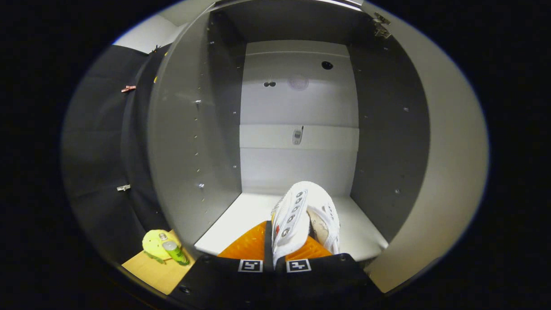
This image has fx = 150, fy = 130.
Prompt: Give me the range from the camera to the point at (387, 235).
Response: Relative to the camera, the point at (387, 235) sits at a depth of 6.7 inches.

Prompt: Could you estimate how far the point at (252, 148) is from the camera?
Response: The point at (252, 148) is at a depth of 16.7 inches.

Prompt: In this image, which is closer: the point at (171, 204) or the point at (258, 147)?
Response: When the point at (171, 204) and the point at (258, 147) are compared by distance to the camera, the closer is the point at (171, 204).

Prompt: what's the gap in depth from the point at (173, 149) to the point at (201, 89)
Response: Taking the point at (173, 149) as the reference, the point at (201, 89) is farther away by 1.7 inches.

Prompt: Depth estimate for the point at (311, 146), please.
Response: Measured from the camera, the point at (311, 146) is 15.8 inches away.

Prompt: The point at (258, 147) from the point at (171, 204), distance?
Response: The distance separating the point at (258, 147) and the point at (171, 204) is roughly 11.9 inches.

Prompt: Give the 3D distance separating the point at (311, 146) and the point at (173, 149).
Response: The point at (173, 149) lies at a distance from the point at (311, 146) of about 13.2 inches.

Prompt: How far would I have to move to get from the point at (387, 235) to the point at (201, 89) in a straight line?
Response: The 3D distance between the point at (387, 235) and the point at (201, 89) comes to 17.8 inches.

